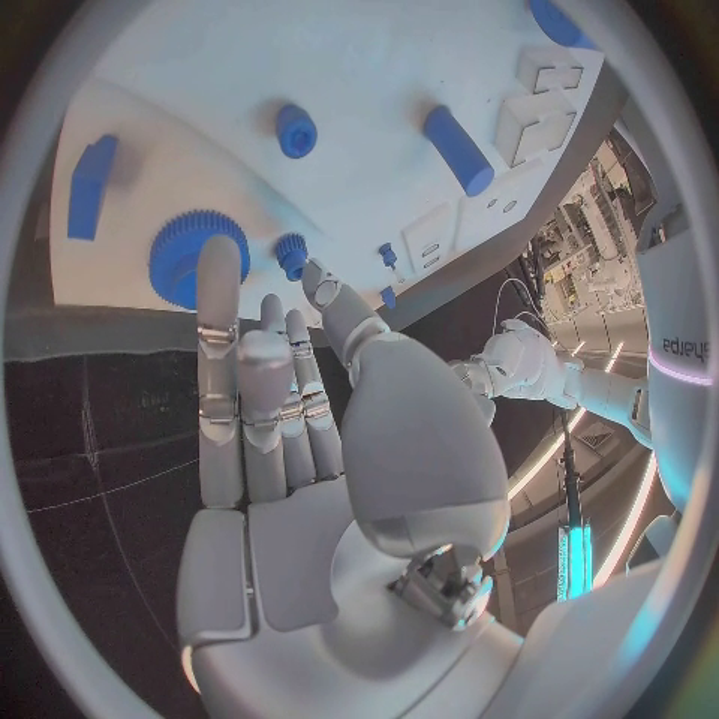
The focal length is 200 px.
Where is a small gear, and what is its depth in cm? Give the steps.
Position in the image: (289, 250)
Opposite edges: (277, 261), (308, 253)
Apparent size = √((308 − 277)² + (261 − 253)²) = 32 px
Physical size ≈ 2.1 cm
Distance from the camera = focal length × physical size / apparent size = 200 × 2.1 / 32 = 13.1 cm
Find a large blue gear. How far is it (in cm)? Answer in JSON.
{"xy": [179, 256], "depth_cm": 7.5}
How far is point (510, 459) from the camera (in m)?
1.060
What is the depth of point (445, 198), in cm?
15.2
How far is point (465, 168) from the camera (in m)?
0.066
